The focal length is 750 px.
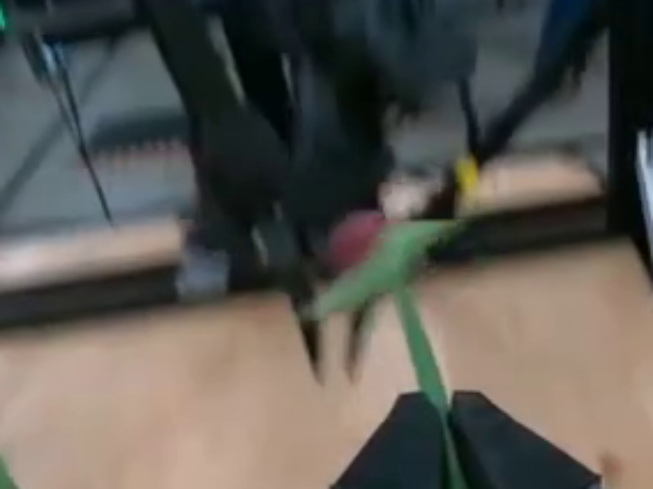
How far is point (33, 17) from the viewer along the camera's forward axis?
129.9cm

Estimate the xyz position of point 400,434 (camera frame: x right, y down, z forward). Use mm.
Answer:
(9, 23, 88)

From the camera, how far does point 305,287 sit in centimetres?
49.0

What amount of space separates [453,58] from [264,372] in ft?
1.137

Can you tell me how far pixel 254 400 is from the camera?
63.0cm

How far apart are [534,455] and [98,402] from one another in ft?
2.112

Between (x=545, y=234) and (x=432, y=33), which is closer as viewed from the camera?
(x=432, y=33)

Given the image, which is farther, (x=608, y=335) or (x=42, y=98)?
(x=42, y=98)

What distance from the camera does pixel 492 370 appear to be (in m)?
0.599

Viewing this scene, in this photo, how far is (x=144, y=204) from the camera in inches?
109.36

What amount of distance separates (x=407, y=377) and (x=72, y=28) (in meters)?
0.949

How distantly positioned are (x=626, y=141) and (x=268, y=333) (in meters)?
0.364

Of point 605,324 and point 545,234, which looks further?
point 545,234

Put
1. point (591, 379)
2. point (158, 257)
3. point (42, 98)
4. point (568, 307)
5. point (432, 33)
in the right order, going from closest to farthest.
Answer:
point (432, 33), point (591, 379), point (568, 307), point (158, 257), point (42, 98)

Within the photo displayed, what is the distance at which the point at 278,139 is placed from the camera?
2.258 ft

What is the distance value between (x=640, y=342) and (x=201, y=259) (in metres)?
0.435

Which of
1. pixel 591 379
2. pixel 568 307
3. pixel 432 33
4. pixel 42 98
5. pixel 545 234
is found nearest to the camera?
pixel 432 33

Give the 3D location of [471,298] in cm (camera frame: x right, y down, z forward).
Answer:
(13.5, 5.0, 68.2)

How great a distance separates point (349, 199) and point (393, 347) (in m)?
0.234

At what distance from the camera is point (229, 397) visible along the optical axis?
0.640m

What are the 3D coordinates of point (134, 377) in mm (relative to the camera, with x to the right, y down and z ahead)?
(-174, 122, 688)

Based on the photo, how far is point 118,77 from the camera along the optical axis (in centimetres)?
403.2

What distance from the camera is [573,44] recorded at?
607 mm
